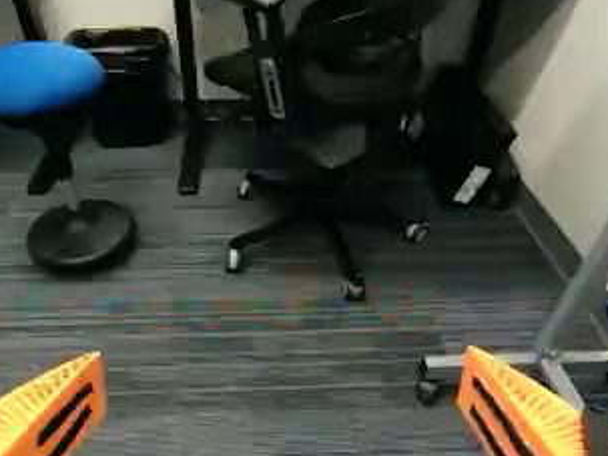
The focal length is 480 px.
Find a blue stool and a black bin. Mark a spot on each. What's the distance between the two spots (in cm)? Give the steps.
Blue stool: pixel (37, 87), depth ~ 107.8 cm
Black bin: pixel (129, 111), depth ~ 191.8 cm
Difference across the image ~ 20.2 cm
Depth difference = 191.8 - 107.8 = 84.0 cm
Straight-line distance = sqrt(difference across the image**2 + depth difference**2) = sqrt(20.2**2 + 84.0**2) = 86.4 cm
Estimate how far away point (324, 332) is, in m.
1.289
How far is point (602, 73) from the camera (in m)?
1.306
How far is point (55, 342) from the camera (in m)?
1.252
